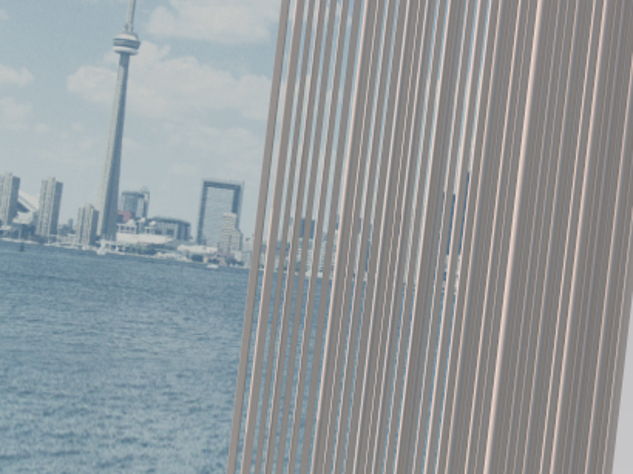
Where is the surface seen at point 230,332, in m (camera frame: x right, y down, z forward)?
(-2.00, 2.27, 32.67)

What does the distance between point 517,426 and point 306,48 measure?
3.47ft

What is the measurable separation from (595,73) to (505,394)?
834 mm

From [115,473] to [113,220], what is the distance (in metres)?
5.94

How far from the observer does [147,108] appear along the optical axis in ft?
108

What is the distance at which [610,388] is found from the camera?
11.3 ft

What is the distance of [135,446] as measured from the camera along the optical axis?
32607mm

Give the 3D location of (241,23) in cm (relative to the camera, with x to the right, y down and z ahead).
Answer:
(-174, -503, 3288)

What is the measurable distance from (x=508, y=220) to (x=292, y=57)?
69 cm

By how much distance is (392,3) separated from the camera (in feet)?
10.1

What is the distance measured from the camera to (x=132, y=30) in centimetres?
3290

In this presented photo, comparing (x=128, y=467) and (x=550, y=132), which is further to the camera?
(x=128, y=467)

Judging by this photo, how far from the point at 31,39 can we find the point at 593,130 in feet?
101

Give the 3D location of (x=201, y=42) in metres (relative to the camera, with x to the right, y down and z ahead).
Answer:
(-2.68, -4.58, 32.89)

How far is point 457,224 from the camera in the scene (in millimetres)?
3200

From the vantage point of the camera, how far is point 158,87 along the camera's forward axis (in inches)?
1294

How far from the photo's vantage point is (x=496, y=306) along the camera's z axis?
3268mm

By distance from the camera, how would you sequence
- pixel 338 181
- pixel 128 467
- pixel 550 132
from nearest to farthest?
pixel 338 181, pixel 550 132, pixel 128 467

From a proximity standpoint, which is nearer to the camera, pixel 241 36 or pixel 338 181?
pixel 338 181

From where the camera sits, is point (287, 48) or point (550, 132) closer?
point (550, 132)

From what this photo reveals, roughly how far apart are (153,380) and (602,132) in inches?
1173

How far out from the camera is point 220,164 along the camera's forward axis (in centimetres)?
3278

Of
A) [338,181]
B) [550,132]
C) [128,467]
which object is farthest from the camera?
[128,467]
